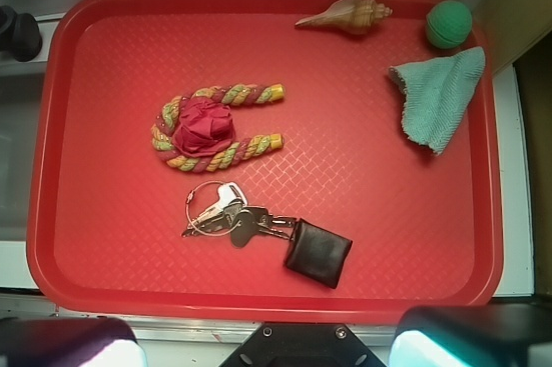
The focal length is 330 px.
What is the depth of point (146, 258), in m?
0.289
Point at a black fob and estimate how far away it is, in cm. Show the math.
Pixel: (318, 252)
Endpoints: (290, 242), (343, 265)
Size in the image = sqrt((343 - 290)^2 + (265 - 242)^2) = 58 px
Real size ≈ 4.6 cm
Distance from the camera = focal length * real size / size in the image = 330 * 4.6 / 58 = 26.2 cm
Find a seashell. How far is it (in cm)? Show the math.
Pixel: (348, 15)
Endpoints: (314, 15), (390, 15)
Size in the image = 390 - 314 = 76 px
Real size ≈ 6.8 cm
Distance from the camera = focal length * real size / size in the image = 330 * 6.8 / 76 = 29.5 cm
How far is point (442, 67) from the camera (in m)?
0.286
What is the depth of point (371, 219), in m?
0.284
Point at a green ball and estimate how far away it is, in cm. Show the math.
Pixel: (449, 23)
Endpoints: (449, 0), (449, 49)
Size in the image = 49 - 0 = 49 px
Real size ≈ 4.2 cm
Distance from the camera = focal length * real size / size in the image = 330 * 4.2 / 49 = 28.3 cm
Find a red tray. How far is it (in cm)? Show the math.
Pixel: (101, 275)
Endpoints: (36, 150), (496, 158)
Size in the image = sqrt((496 - 36)^2 + (158 - 150)^2) = 460 px
Real size ≈ 40.8 cm
Distance from the camera = focal length * real size / size in the image = 330 * 40.8 / 460 = 29.3 cm
